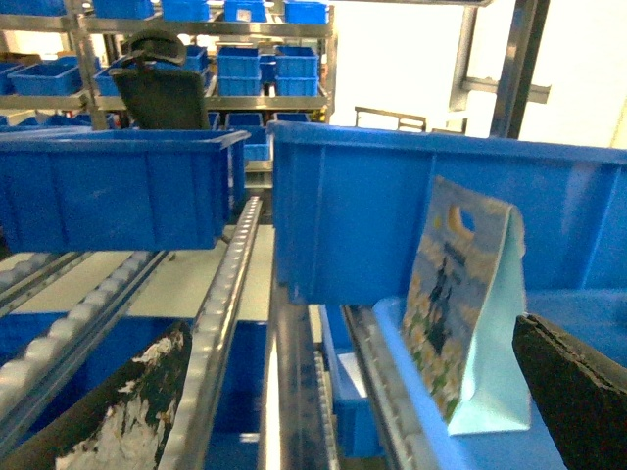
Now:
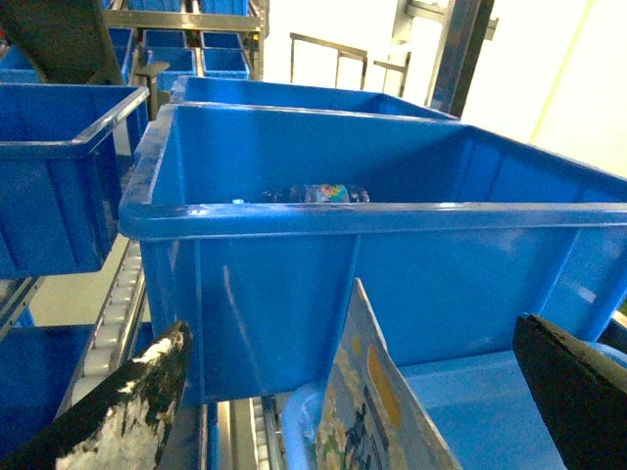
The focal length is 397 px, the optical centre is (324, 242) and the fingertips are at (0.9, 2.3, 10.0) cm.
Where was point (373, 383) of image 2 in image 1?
[452, 232]
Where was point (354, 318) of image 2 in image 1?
[433, 203]
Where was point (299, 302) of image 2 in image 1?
[389, 213]
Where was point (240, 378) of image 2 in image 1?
[341, 283]
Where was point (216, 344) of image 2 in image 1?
[327, 241]
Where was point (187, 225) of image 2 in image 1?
[318, 131]
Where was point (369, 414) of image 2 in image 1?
[449, 259]
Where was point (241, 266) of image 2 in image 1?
[350, 175]
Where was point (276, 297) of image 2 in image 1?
[373, 207]
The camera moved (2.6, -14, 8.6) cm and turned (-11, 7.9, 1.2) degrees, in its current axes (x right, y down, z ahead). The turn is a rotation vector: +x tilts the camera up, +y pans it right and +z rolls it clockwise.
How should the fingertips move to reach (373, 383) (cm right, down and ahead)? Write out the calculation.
In image 1: (452, 232)
Lens distortion: small
Corrected for the turn = (452, 232) rotated by (11, -7.9, -1.2) degrees = (395, 154)
Shift in y = 154 - 383 = -229 px
Pixels from centre = 154 - 242 = -88 px
Depth = (focal length · move down - pixels from centre · move ahead) / shift = (397 · (-14) - (-88) · 8.6) / (-229) = (-5558 - (-756.8)) / (-229) = -4801.2 / (-229) = 21.0 cm
Right of the camera = (x - centre x) · depth / focal length = (373 - 324) · 21.0 / 397 = 2.6 cm
Down from the camera = (y - centre y) · depth / focal length = (383 - 242) · 21.0 / 397 = 7.5 cm
Offset = (right, down, depth) - fingertips = (2.6, 7.5, 21.0) - (0.9, 2.3, 10.0) = (1.7, 5.2, 11.0) cm
Between the fingers? no
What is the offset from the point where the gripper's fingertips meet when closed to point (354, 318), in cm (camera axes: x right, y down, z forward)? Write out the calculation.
In image 1: (433, 203)
Lens distortion: small
Corrected for the turn = (433, 203) rotated by (11, -7.9, -1.2) degrees = (377, 124)
Shift in y = 124 - 318 = -194 px
Pixels from centre = 124 - 242 = -118 px
Depth = (focal length · move down - pixels from centre · move ahead) / shift = (397 · (-14) - (-118) · 8.6) / (-194) = (-5558 - (-1014.8)) / (-194) = -4543.2 / (-194) = 23.4 cm
Right of the camera = (x - centre x) · depth / focal length = (354 - 324) · 23.4 / 397 = 1.8 cm
Down from the camera = (y - centre y) · depth / focal length = (318 - 242) · 23.4 / 397 = 4.5 cm
Offset = (right, down, depth) - fingertips = (1.8, 4.5, 23.4) - (0.9, 2.3, 10.0) = (0.9, 2.2, 13.4) cm
Between the fingers? no
